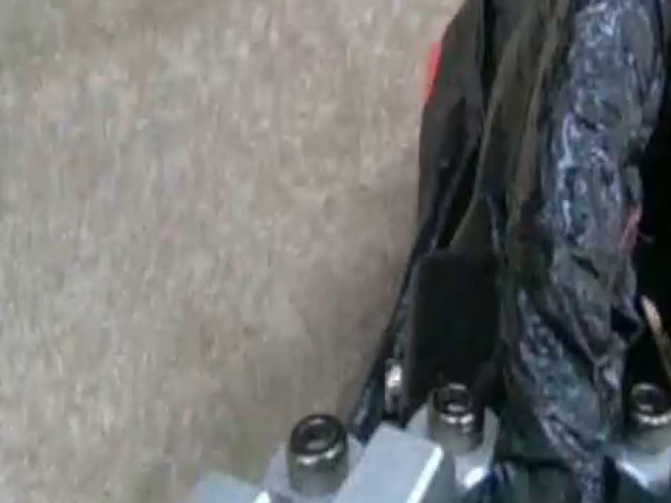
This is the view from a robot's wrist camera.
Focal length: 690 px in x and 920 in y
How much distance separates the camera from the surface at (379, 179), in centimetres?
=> 34.2 cm or so.
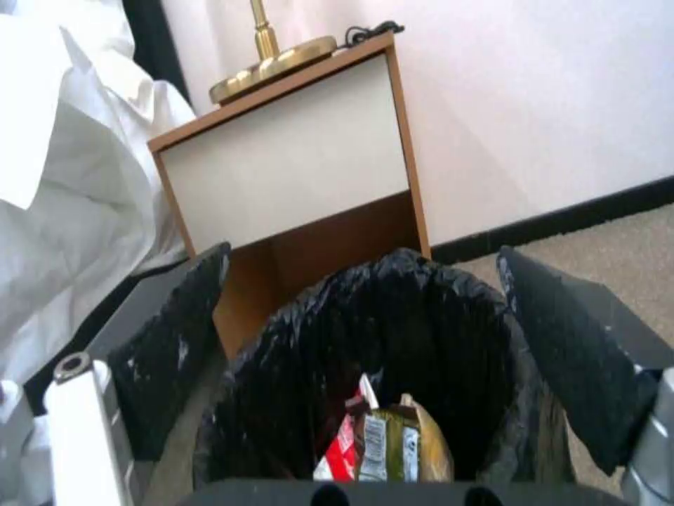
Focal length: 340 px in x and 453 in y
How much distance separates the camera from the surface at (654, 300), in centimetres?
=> 56.7 cm or so.
